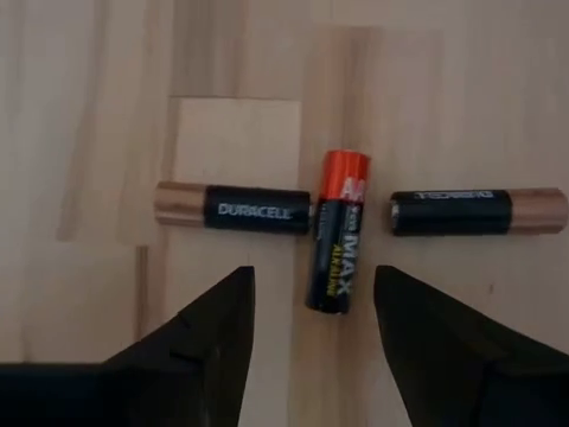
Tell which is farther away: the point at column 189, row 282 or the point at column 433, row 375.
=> It would be the point at column 189, row 282.
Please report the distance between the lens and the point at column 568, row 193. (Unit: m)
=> That's 0.122 meters.
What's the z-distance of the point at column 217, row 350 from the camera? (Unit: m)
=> 0.065 meters from the camera.
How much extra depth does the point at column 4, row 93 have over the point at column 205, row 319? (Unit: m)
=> That's about 0.062 meters.
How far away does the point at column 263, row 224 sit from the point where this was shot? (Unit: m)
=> Depth: 0.115 meters.
